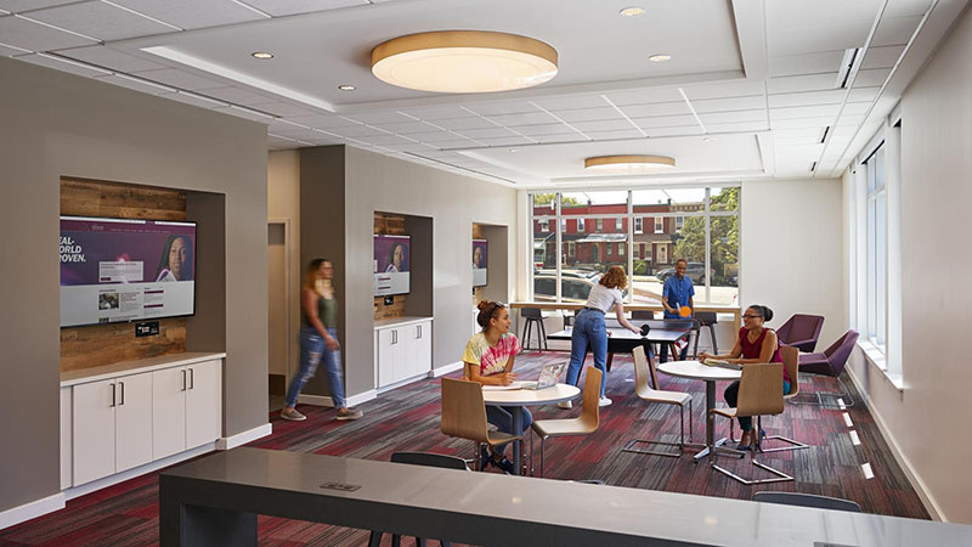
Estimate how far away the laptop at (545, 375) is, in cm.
543.4
